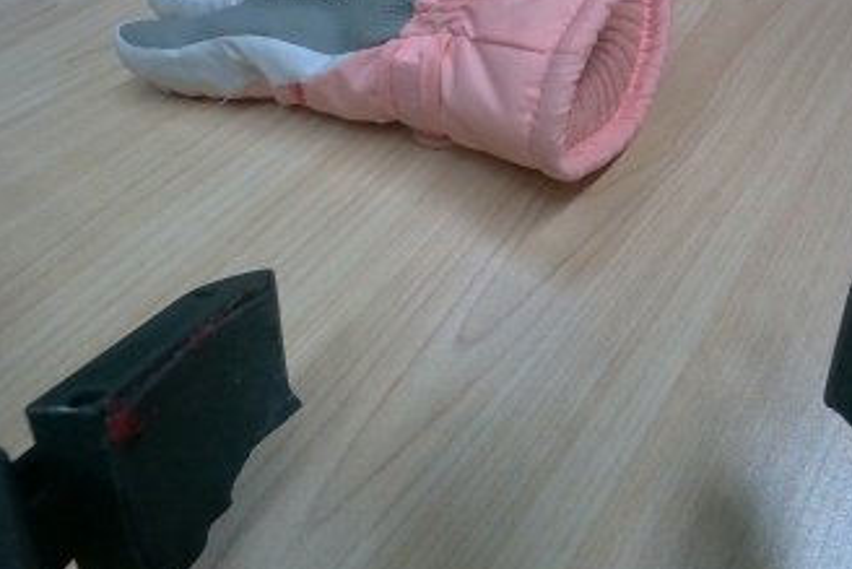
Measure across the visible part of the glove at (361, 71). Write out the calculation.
Actual size: about 18.6 cm
Edges: (133, 71), (658, 71)
Apparent size = 658 - 133 = 525 px
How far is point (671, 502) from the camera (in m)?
0.111
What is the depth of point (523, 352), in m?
0.134
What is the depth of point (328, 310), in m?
0.146
